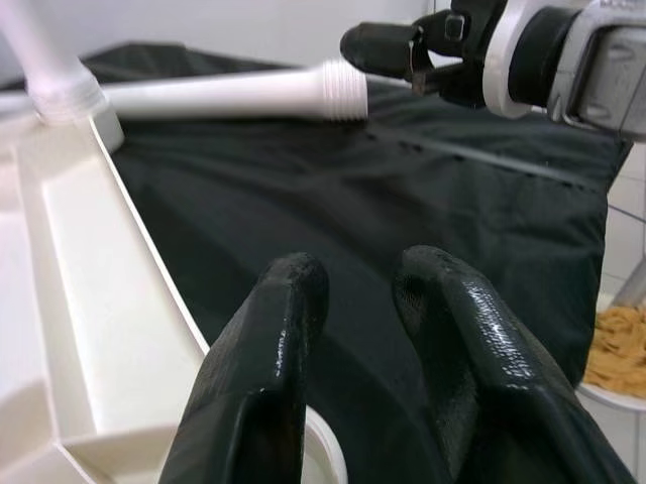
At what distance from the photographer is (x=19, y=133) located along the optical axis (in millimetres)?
298

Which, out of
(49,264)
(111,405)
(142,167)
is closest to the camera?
(111,405)

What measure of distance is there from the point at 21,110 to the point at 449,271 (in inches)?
15.25

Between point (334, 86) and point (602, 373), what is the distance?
2.908 ft

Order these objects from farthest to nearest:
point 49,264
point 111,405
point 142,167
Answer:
point 142,167 → point 49,264 → point 111,405

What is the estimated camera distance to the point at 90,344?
17.2 centimetres

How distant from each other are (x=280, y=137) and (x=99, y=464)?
27.8 centimetres

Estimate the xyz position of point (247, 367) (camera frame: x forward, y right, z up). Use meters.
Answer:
(0.060, -0.011, -0.018)

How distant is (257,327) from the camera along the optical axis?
0.066 m

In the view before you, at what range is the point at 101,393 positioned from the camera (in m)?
0.152

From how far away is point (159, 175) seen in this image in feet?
1.047

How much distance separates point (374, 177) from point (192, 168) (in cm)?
14.4

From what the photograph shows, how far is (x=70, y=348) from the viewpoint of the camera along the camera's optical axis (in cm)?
16.8

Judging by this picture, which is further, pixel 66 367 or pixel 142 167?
pixel 142 167

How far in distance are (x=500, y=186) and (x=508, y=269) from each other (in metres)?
0.081

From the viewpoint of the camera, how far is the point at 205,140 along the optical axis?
35.8cm

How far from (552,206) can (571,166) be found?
5.6 centimetres

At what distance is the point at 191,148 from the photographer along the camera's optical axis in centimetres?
34.8

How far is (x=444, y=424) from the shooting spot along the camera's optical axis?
0.072 m

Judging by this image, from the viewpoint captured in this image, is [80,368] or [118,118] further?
[118,118]

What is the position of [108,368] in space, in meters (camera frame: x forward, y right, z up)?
(0.162, -0.086, -0.050)

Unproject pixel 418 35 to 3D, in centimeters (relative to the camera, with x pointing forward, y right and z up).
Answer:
(22.6, 5.1, 11.4)
